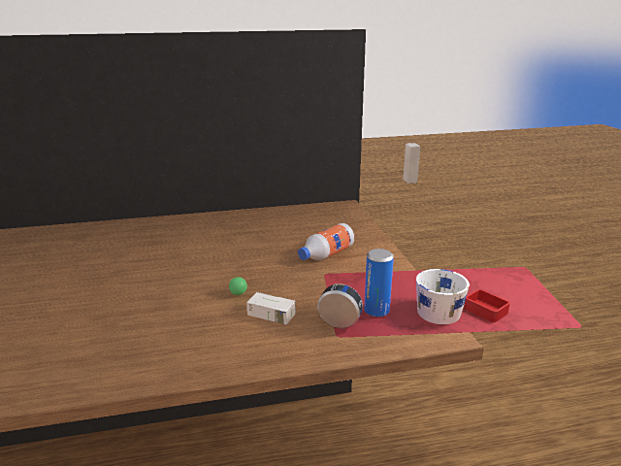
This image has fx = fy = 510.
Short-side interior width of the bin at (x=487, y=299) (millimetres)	51
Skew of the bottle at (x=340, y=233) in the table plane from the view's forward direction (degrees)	44
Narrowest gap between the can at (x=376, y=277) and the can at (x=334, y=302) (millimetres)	31
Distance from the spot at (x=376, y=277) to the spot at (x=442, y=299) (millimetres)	133
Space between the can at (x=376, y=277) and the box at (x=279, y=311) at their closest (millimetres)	142
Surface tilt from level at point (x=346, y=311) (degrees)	90
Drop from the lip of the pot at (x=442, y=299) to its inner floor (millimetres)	72
